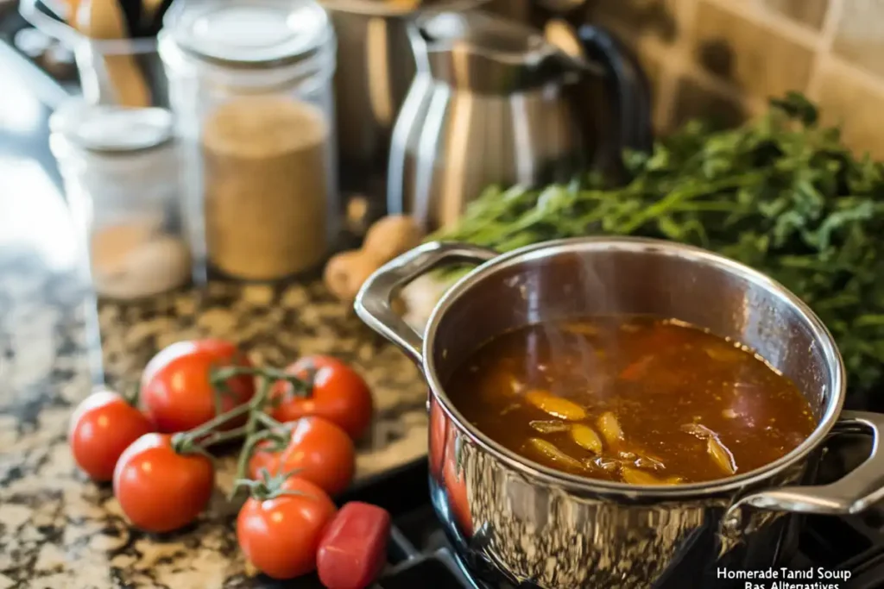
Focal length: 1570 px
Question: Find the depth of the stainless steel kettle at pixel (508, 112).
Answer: 41in

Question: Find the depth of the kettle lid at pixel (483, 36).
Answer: 40in

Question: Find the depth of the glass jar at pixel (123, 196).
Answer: 41in

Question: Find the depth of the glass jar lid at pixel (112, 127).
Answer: 41in

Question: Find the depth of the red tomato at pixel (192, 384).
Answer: 36in

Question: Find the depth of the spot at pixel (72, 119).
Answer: 41in

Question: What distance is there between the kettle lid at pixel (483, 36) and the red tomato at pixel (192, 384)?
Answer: 12in

